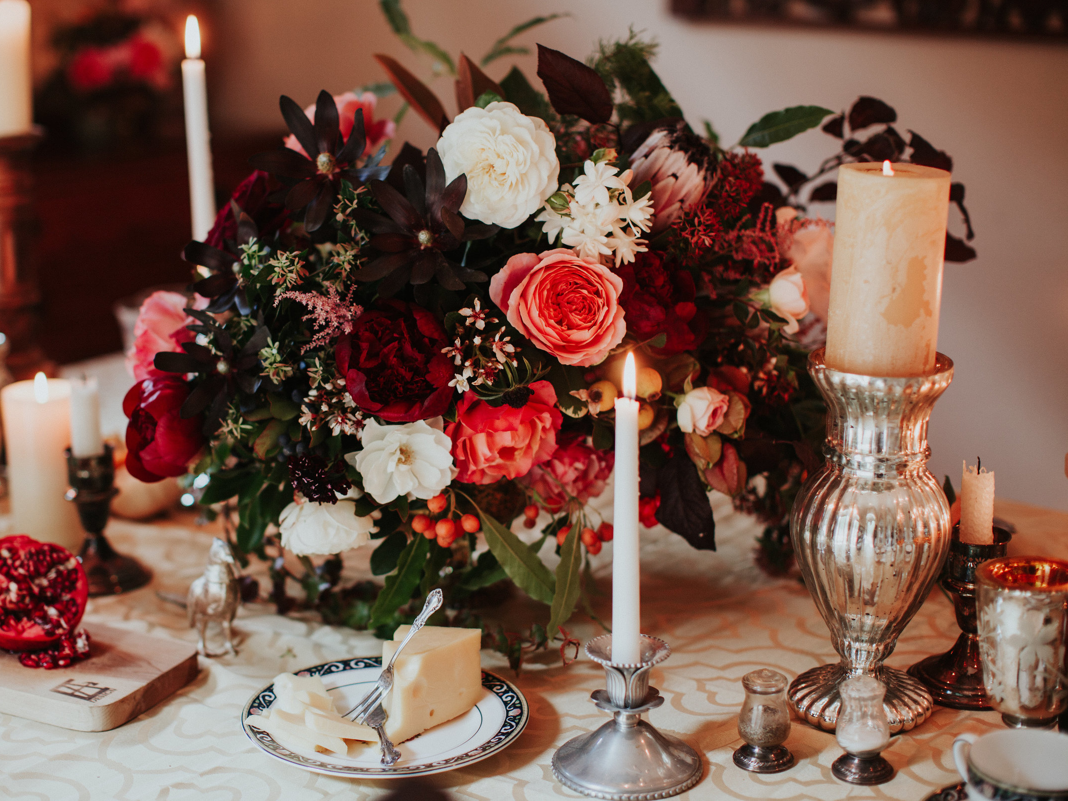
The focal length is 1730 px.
How far back from the lens is the tall taper candle at pixel (625, 522)?
=> 104.8 centimeters
What distance separates the mercury glass vase at pixel (871, 532) from the camera?
=> 110.7 centimeters
Tell me the distance from the viewpoint to the white plate with blue rim at pixel (412, 751).
=> 110.4 centimeters
Tell me: the point at (467, 347) or the point at (742, 564), which is nearer the camera?
=> the point at (467, 347)
